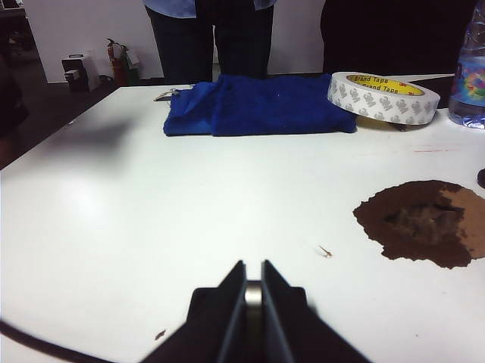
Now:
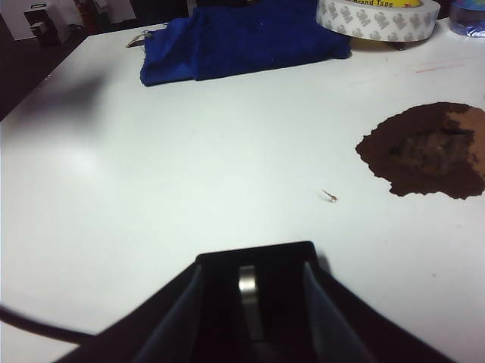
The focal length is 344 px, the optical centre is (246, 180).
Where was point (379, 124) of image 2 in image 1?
[376, 193]
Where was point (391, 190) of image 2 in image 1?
[383, 253]
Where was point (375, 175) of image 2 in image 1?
[369, 238]
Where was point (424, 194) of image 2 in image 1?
[413, 260]
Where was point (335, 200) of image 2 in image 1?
[330, 256]
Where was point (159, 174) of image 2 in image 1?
[169, 213]
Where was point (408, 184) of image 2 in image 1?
[399, 250]
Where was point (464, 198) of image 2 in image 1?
[450, 268]
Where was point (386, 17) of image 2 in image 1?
[390, 101]
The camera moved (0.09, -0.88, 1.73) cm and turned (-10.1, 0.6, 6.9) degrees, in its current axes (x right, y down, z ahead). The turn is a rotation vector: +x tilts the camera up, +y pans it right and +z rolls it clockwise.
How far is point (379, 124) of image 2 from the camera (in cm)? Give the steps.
Same point in image 1: (376, 193)
Lens distortion: small
With the camera's turn undone = (376, 193) rotated by (10.1, -0.6, -6.9) degrees = (370, 117)
Shift in x = 370 - 379 = -9 px, too small to triangulate
Depth ≈ 24.2 cm
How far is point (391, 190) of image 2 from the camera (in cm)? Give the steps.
Same point in image 1: (383, 253)
Lens distortion: small
With the camera's turn undone = (383, 253) rotated by (10.1, -0.6, -6.9) degrees = (381, 175)
Shift in y = 175 - 190 = -15 px
Pixels from centre = 175 - 180 = -5 px
Depth = (focal length · move down - pixels from centre · move ahead) / shift = (344 · (-0.88) - (-5) · 1.73) / (-15) = (-302.72 - (-8.65)) / (-15) = -294.07 / (-15) = 19.6 cm
